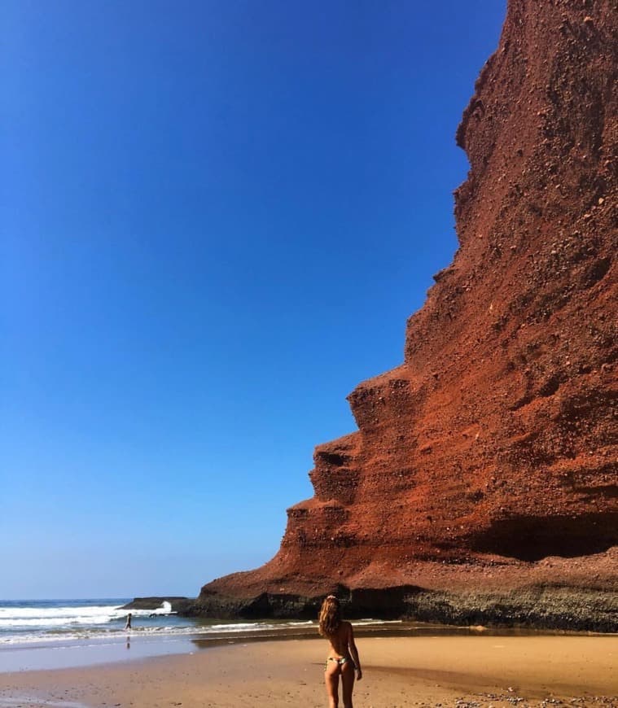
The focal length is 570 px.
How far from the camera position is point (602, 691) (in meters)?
9.60

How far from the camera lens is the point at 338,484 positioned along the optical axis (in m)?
31.0

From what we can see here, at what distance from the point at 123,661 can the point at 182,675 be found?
3642mm

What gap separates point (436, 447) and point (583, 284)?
32.4ft

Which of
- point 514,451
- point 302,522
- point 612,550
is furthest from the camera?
point 302,522

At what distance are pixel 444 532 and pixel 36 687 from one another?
17111 mm

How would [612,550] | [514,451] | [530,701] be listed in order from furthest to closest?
[514,451] > [612,550] > [530,701]

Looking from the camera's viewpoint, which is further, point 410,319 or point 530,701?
point 410,319

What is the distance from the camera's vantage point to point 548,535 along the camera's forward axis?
69.0ft

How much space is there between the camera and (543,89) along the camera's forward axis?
2675cm

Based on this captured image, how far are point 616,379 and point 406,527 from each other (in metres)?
11.5

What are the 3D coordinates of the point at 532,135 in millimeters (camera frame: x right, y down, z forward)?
(10659, -10408, 26906)

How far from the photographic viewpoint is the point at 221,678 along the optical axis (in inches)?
500

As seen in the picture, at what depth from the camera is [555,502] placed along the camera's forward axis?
67.6ft

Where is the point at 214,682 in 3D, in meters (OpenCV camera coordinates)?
(-2.04, 7.09, 12.20)

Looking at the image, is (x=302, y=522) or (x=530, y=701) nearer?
(x=530, y=701)

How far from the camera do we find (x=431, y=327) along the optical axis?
3181cm

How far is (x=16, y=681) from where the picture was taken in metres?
12.9

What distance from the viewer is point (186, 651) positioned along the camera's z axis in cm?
1803

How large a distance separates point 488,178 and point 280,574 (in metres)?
24.0

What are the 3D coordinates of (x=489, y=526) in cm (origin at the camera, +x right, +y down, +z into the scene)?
(725, 690, 2266)

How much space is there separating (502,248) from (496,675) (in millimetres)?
20615

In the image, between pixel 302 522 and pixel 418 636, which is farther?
pixel 302 522
